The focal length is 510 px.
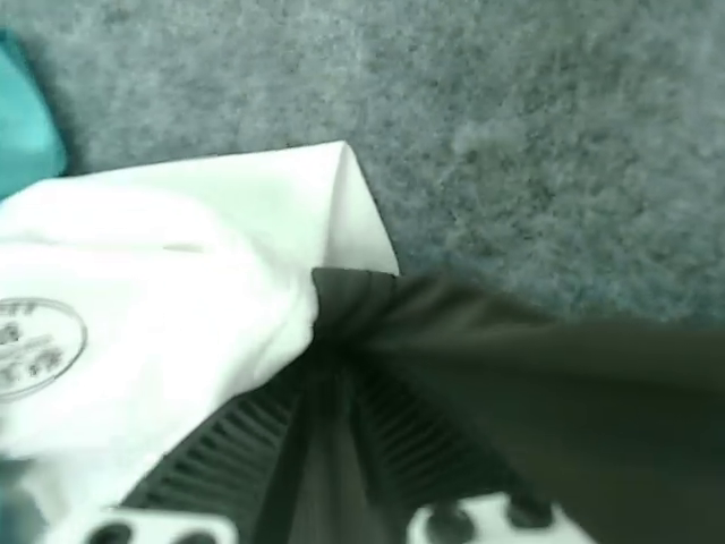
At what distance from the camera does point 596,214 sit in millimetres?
124

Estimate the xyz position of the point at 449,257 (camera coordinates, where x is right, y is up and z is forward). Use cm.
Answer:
(2.2, 0.4, 12.5)

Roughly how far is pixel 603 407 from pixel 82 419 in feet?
0.391

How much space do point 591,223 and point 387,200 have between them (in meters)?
0.050

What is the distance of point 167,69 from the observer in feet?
0.376

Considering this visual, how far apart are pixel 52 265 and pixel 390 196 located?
7.4 cm

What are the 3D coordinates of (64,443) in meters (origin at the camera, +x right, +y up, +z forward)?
(-0.066, -0.038, 0.115)

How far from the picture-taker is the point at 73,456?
0.117 metres

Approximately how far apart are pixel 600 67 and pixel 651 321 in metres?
0.063

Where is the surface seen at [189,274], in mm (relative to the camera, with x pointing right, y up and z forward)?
(-37, 0, 110)

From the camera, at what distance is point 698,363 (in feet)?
0.394

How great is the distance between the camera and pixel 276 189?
0.373 feet

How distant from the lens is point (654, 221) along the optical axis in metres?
0.124

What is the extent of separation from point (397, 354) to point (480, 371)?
20 mm

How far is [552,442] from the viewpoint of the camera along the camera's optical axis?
0.401ft

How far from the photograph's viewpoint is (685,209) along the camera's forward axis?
12.4 cm

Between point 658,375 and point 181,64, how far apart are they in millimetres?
131

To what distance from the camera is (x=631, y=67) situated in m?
0.117
